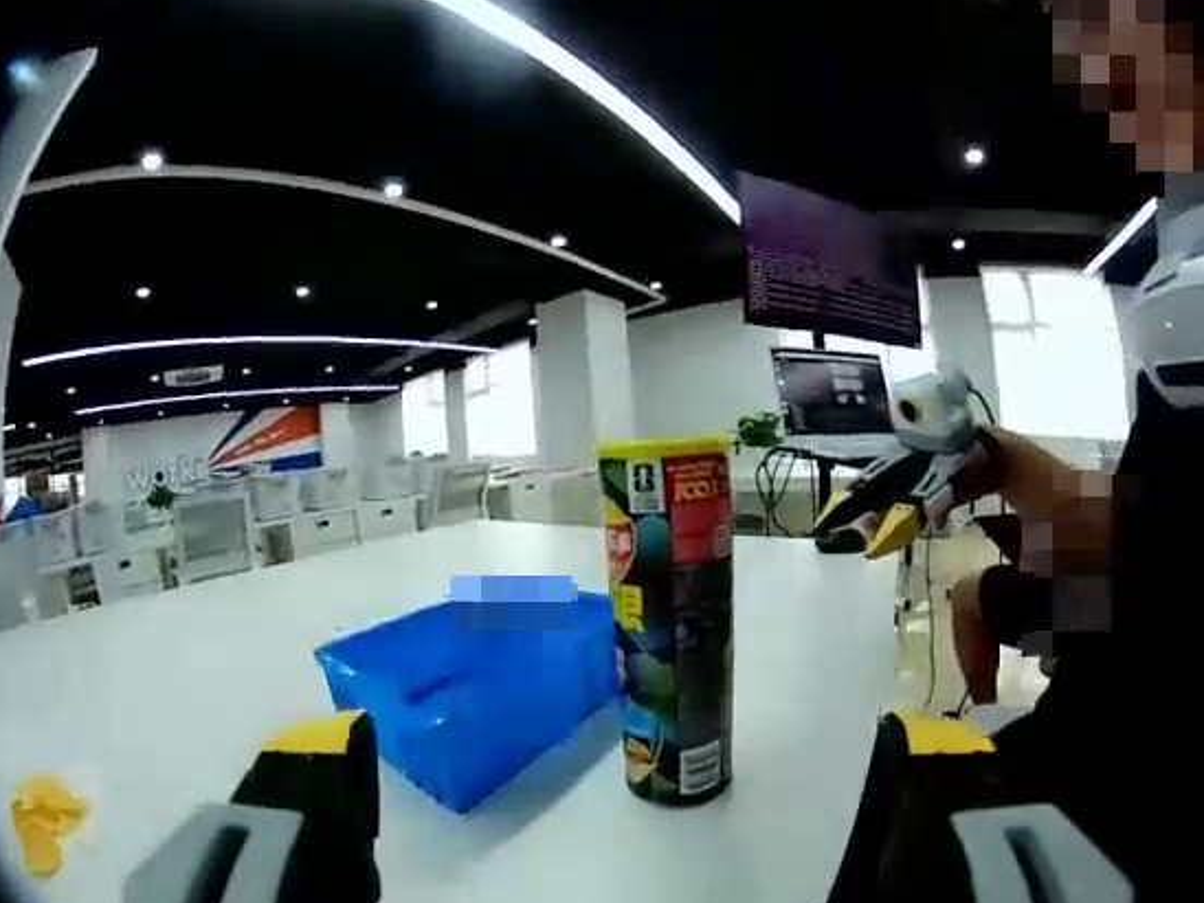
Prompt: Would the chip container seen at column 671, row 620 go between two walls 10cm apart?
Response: Yes.

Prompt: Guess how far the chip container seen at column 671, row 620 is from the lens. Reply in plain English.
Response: The estimated depth of the chip container seen at column 671, row 620 from the camera is 212mm.

